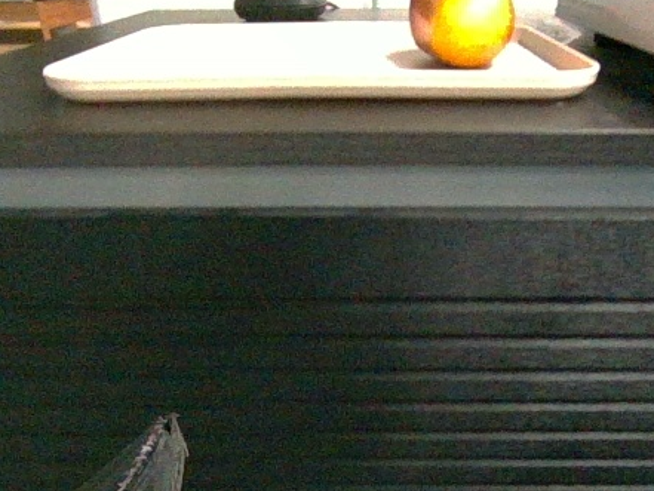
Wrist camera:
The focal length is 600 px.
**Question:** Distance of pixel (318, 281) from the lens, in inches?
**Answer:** Maybe 11.9 in.

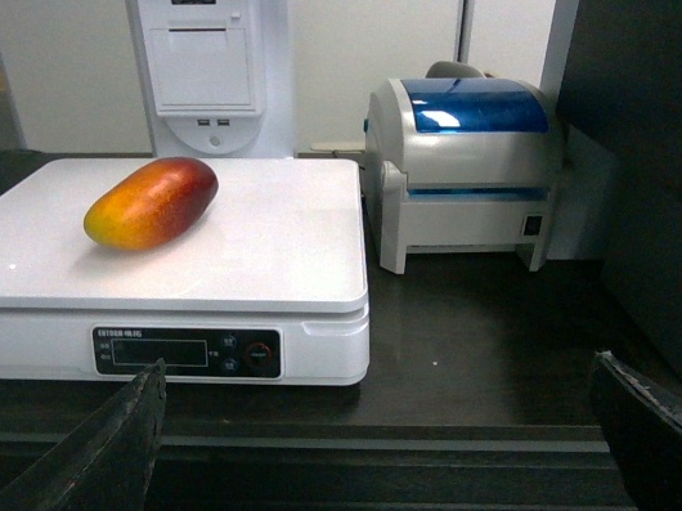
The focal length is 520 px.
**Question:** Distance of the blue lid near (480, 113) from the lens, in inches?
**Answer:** Maybe 19.3 in.

